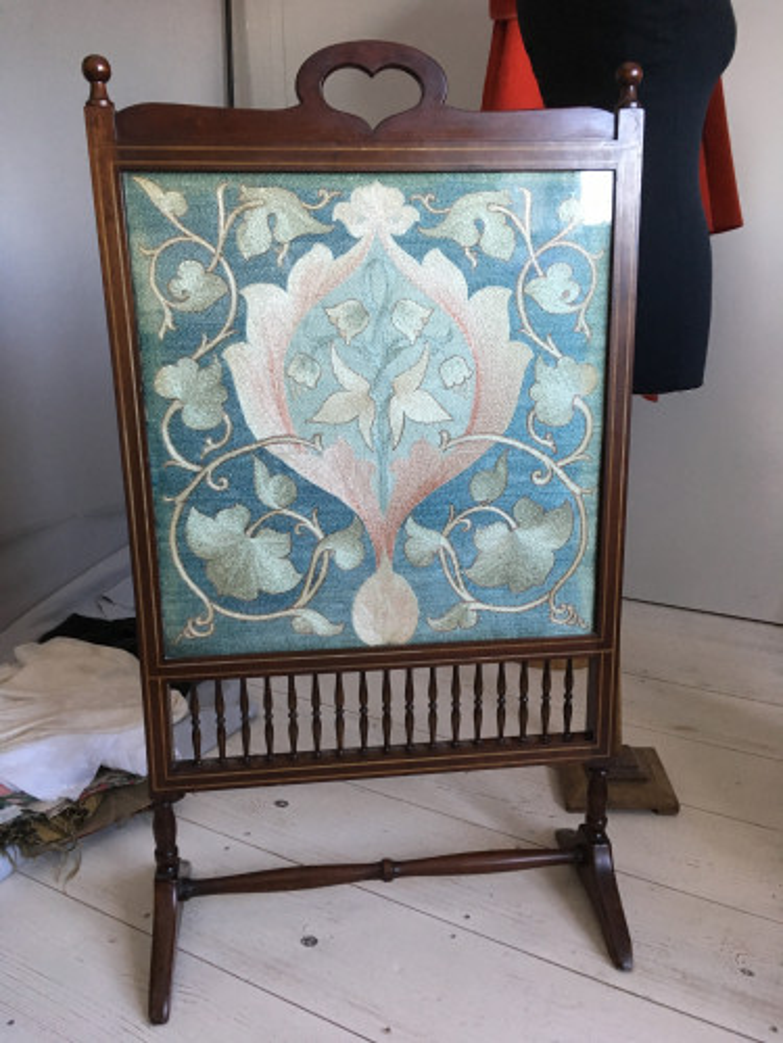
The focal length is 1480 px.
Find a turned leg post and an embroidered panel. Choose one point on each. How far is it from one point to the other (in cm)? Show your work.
Turned leg post: pixel (163, 910), depth ≈ 171.0 cm
Embroidered panel: pixel (370, 405), depth ≈ 155.7 cm
Difference in the image plane ≈ 62.2 cm
Depth difference = 171.0 - 155.7 = 15.3 cm
Distance = sqrt(difference in the image plane^2 + depth difference^2) = sqrt(62.2^2 + 15.3^2) = 64.1 cm
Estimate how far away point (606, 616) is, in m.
1.651
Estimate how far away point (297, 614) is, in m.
1.610
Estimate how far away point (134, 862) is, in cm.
191.7
